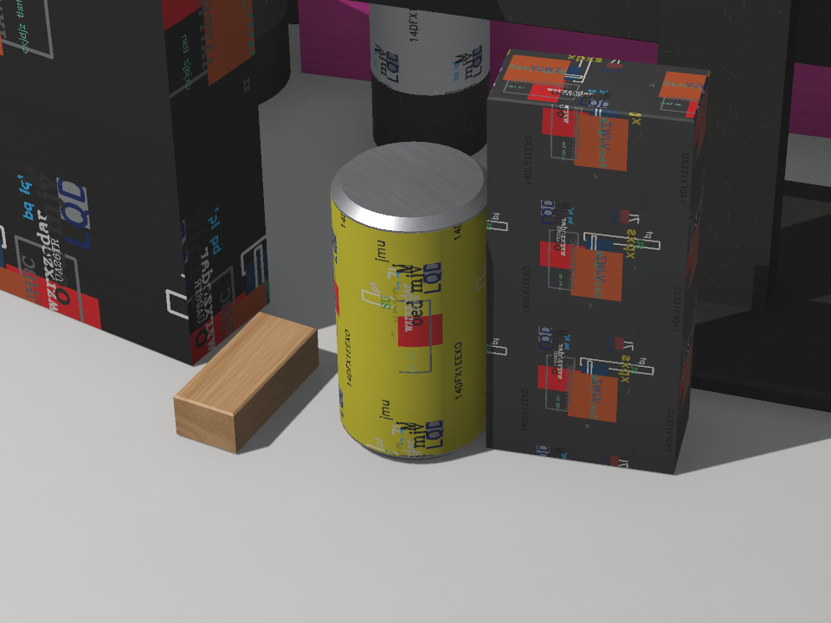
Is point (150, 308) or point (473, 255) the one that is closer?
point (473, 255)

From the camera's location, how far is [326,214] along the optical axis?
118.1 centimetres

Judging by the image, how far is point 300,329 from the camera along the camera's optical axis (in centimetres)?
106.5

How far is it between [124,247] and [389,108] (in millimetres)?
199

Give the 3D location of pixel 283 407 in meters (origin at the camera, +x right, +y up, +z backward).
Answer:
(-0.058, -0.042, -1.054)

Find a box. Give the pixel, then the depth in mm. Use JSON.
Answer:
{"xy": [593, 256], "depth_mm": 959}

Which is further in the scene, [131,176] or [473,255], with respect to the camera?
[131,176]

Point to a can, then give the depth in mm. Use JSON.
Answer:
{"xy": [411, 298], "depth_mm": 970}

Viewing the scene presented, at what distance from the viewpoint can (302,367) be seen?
3.486 feet

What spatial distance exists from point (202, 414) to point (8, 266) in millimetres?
151

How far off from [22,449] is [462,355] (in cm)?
19.6

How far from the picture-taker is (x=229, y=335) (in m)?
1.097

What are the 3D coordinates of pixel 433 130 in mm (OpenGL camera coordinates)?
(9, 90, -1206)

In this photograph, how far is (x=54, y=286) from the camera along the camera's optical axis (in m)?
1.107

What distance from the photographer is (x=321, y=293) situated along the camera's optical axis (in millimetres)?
1125

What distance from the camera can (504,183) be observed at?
950 millimetres

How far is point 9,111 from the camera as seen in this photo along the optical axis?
106.2cm

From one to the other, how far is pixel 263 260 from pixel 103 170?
94 millimetres
